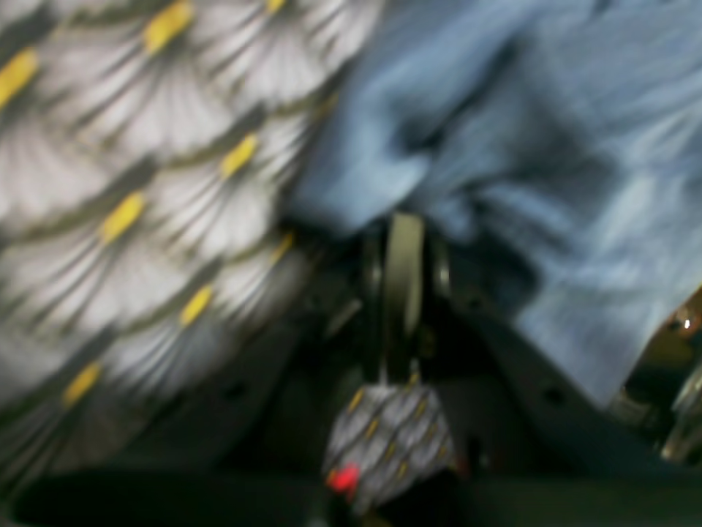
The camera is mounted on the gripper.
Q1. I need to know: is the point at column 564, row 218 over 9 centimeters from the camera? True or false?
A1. true

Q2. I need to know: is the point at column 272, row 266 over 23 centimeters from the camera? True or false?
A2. false

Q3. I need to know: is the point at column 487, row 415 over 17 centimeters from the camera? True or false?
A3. false

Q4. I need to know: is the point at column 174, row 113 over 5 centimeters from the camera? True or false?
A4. true

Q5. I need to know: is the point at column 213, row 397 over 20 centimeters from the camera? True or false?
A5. false

